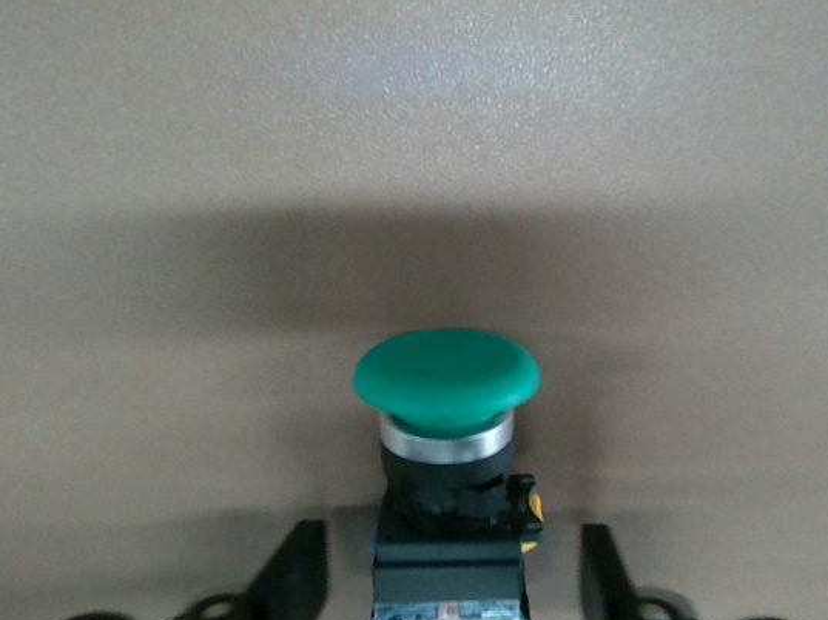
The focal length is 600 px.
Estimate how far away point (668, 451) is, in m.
0.154
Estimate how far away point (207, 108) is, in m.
0.128
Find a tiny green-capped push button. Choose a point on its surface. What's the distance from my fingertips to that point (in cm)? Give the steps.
Where the fingertips would meet: pixel (458, 551), depth ≈ 16.4 cm
Tiny green-capped push button: pixel (443, 381), depth ≈ 12.2 cm
Ahead = object depth − fingertip depth = 12.2 − 16.4 = -4.2 cm
Right of the fingertips ≈ 0.0 cm
Down from the fingertips ≈ -5.0 cm
Straight-line distance = √(ahead² + right² + down²) = √((-4.2)² + 0.0² + (-5.0)²) = 6.5 cm
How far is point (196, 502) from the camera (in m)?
0.154
